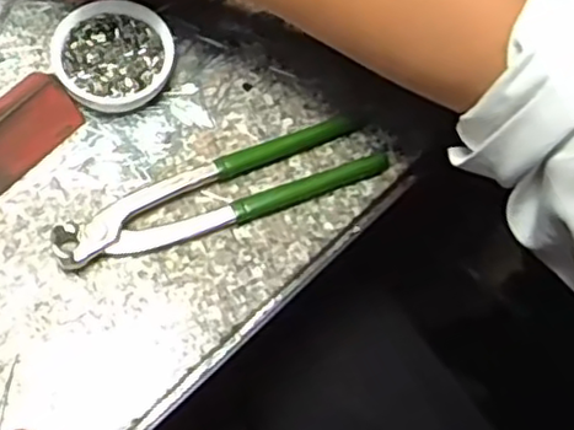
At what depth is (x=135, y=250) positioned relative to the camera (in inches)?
17.15

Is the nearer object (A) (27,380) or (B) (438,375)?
(A) (27,380)

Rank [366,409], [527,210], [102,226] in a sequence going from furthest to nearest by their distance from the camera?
[366,409]
[102,226]
[527,210]

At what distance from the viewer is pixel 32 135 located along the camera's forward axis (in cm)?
44.8

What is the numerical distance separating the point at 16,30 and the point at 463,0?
11.32 inches

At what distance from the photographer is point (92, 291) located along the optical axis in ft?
1.397

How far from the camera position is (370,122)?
0.492m

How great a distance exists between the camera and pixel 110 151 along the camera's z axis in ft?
1.512

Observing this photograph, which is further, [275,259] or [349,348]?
[349,348]

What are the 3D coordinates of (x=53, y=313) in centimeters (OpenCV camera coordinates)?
(-12.7, 5.4, 41.9)

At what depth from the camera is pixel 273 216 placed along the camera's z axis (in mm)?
462

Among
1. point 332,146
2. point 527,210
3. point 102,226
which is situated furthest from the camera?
point 332,146

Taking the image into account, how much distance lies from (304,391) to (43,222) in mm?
237

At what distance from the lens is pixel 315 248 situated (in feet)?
1.503

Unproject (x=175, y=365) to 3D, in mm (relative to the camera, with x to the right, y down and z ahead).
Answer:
(-60, 80, 420)

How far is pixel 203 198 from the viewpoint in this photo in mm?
458

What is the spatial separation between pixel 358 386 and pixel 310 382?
3.4 centimetres

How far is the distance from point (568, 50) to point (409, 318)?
32.9 centimetres

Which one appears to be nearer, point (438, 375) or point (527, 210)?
point (527, 210)

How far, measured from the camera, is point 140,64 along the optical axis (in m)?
0.468

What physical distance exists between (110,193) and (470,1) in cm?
22.2

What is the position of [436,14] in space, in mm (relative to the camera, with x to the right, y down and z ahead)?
(64, -87, 347)
